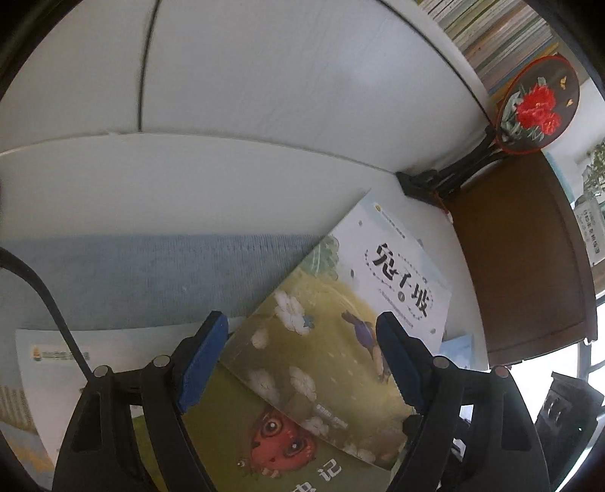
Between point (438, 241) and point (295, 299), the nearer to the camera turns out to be point (295, 299).
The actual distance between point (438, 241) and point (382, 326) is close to 25.1 cm.
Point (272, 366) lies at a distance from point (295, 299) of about 4.4 cm.
